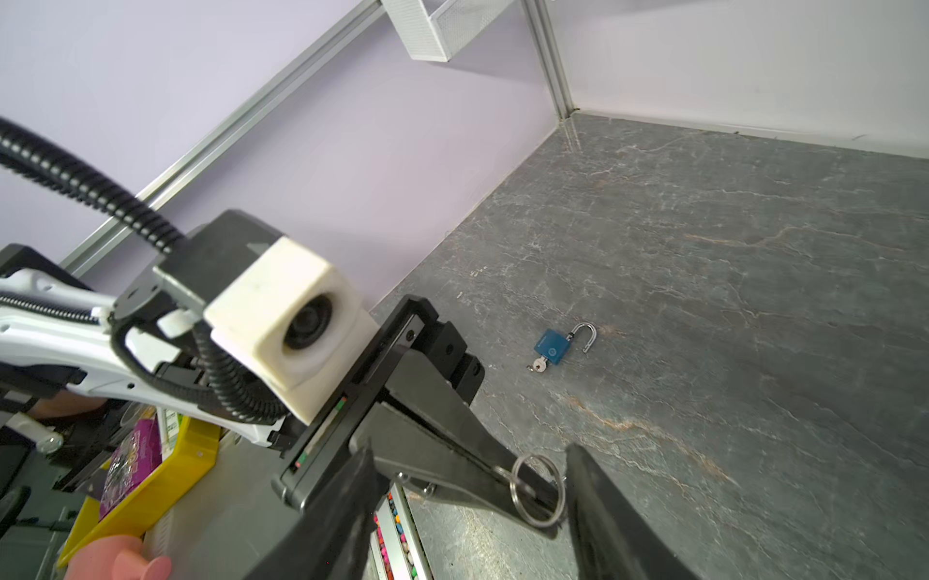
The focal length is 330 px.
Does aligning the hand with the small silver key @ (538, 366) involve moving right? Write 1 for yes and 0 for no. 1
